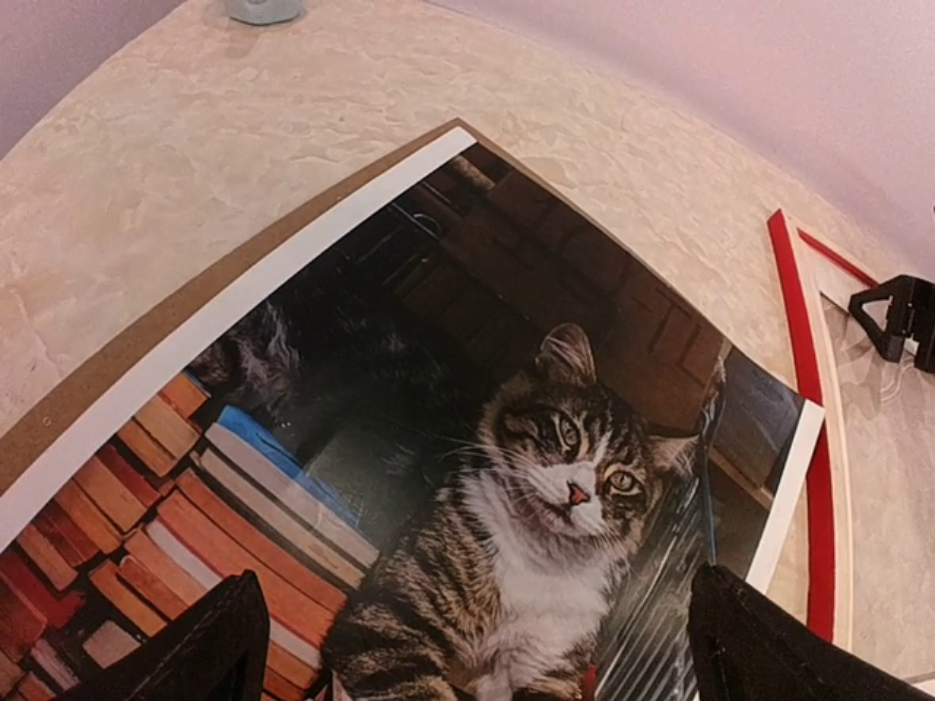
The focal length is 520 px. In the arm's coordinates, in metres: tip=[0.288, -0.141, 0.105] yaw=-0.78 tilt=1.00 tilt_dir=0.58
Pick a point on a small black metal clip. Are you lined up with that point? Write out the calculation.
Small black metal clip: pixel (910, 313)
Going straight down, the gripper lands at: (396, 611)
Error right in the picture ≈ 0.367 m
Error up in the picture ≈ 0.162 m
Picture right, in the arm's axes = (cos(yaw), sin(yaw)) = (cos(-0.78), sin(-0.78)) = (0.711, -0.703)
Picture up, in the arm's axes = (-sin(yaw), cos(yaw)) = (0.703, 0.711)
Move = error right × picture right + error up × picture up = 0.367 × (0.711, -0.703) + 0.162 × (0.703, 0.711) = (0.375, -0.143) m
New position = tip + move = (0.288, -0.141) + (0.375, -0.143) = (0.663, -0.284) m
Length of the move = √(0.375² + (-0.143)²) = 0.401 m
Lined up (within 0.02 m)? 0.401 ≥ 0.02, so no
